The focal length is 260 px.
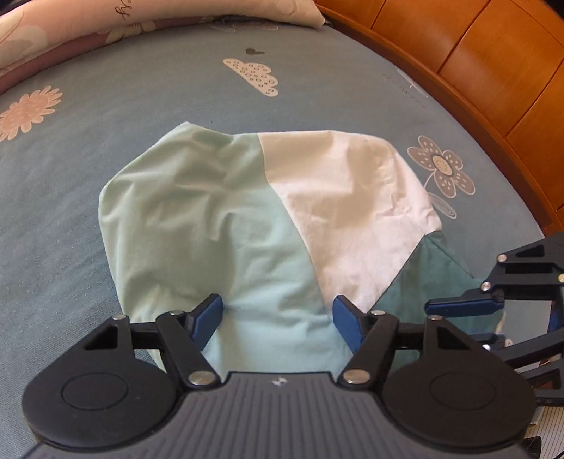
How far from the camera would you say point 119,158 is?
238mm

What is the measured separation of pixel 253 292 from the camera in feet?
0.488

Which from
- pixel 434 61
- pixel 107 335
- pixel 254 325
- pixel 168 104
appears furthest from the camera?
pixel 434 61

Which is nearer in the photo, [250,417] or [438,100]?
[250,417]

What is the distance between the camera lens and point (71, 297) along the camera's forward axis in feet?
0.534

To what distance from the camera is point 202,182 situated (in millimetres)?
159

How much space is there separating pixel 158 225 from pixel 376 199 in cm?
16.7

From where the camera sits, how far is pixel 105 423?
0.035 meters

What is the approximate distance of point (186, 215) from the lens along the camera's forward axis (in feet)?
0.482

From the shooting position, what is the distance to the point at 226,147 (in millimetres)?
174

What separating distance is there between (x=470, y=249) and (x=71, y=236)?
47.8 cm

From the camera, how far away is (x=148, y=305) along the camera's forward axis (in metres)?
0.135

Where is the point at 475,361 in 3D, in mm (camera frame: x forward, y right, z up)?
(53, 55, -34)

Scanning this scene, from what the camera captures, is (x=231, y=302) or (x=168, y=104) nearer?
(x=231, y=302)

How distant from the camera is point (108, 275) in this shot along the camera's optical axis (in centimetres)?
18.1

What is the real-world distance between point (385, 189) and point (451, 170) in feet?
0.960

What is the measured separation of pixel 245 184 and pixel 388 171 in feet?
0.447

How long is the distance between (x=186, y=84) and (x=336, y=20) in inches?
27.53

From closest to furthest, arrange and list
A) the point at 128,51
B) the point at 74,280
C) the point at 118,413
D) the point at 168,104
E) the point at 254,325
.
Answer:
the point at 118,413 < the point at 254,325 < the point at 74,280 < the point at 168,104 < the point at 128,51

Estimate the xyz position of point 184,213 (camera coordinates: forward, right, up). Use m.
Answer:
(0.147, -0.056, 0.015)

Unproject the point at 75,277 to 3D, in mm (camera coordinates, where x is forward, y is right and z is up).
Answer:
(171, -173, -31)

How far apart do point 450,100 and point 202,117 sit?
646mm

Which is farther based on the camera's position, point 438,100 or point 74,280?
point 438,100
